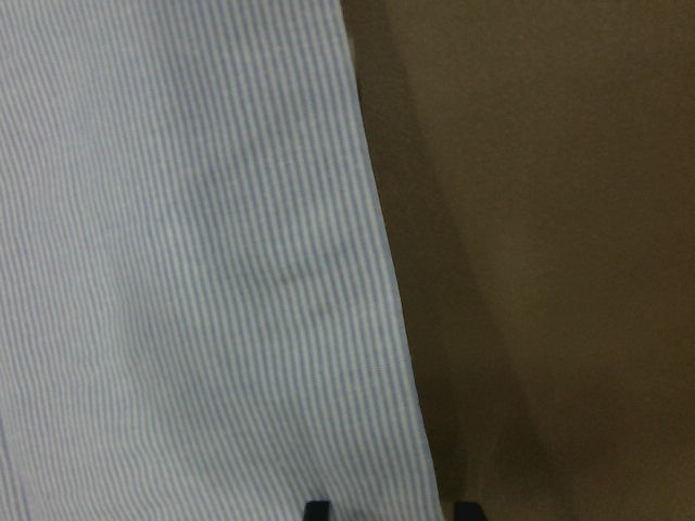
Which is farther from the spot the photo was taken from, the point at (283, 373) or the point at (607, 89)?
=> The point at (283, 373), by depth.
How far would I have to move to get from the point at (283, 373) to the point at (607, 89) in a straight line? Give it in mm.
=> My estimate is 119 mm.
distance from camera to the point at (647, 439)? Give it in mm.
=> I'd estimate 140 mm.
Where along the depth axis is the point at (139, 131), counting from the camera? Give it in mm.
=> It's roughly 158 mm from the lens.
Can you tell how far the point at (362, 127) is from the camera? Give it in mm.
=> Estimated at 141 mm.
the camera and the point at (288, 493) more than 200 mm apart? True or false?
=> false
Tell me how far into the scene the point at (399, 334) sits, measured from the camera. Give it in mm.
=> Maybe 148 mm.
